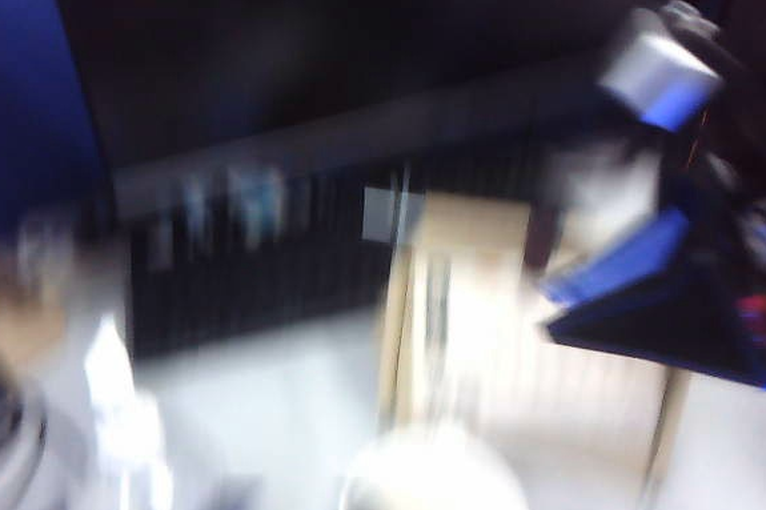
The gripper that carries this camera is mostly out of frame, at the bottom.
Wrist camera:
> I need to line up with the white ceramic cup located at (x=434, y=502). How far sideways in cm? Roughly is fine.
6 centimetres right
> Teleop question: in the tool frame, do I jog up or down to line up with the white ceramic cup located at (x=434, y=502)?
down
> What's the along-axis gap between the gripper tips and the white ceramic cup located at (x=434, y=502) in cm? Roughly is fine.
21 centimetres
